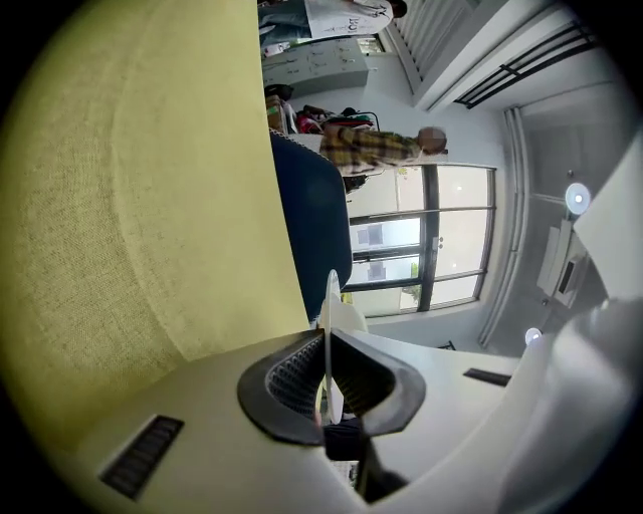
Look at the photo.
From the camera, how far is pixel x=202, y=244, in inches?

4.6 in or so.

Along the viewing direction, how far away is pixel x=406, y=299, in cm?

348.2 cm.

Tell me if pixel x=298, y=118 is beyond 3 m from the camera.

Nope

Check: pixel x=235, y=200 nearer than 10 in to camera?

Yep

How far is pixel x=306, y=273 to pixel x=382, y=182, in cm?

I'd say 297.4 cm.

